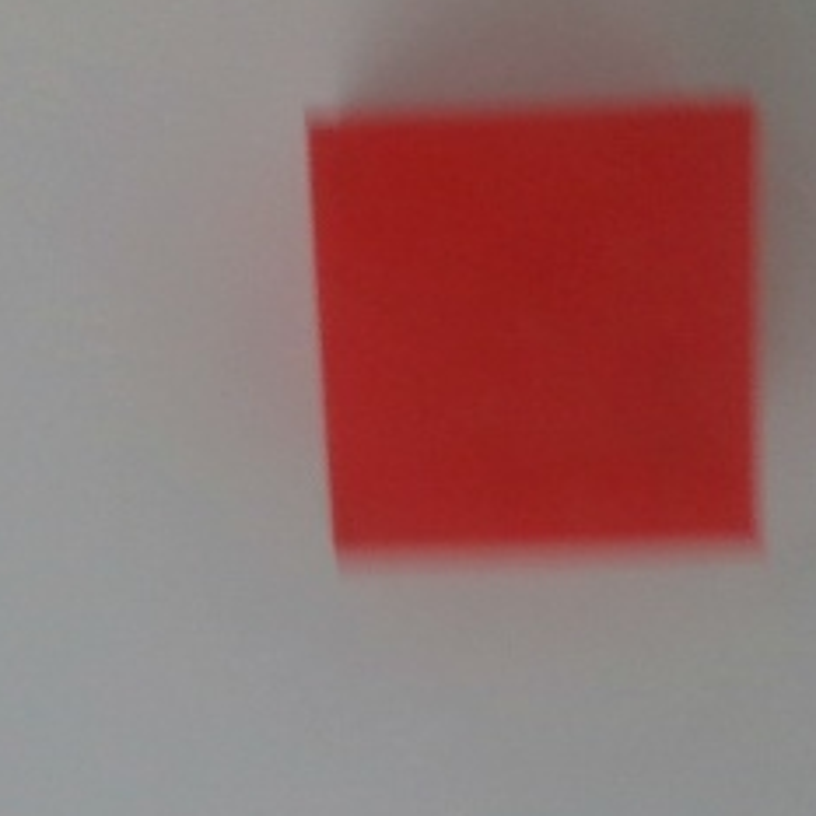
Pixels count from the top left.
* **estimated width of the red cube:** 4.6 centimeters.
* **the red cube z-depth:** 16.9 centimeters.
